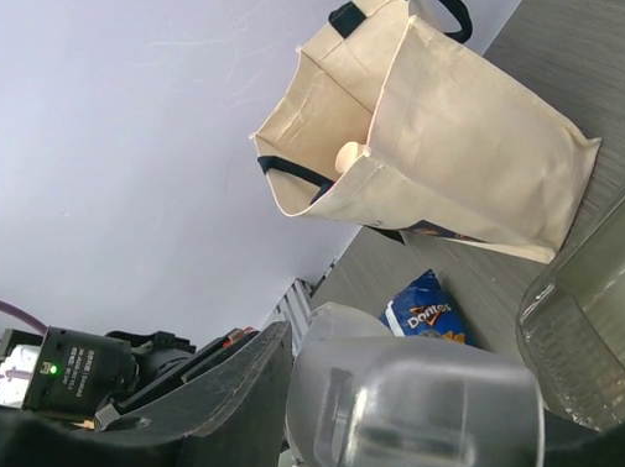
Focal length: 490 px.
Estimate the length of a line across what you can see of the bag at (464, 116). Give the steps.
True size ≈ 37.6 cm
Opposite edges: (289, 85), (599, 140)
Size in the image = √((599 − 289)² + (140 − 85)²) = 315 px
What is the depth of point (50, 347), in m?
0.297
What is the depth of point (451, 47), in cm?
44.4
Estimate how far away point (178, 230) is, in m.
0.812
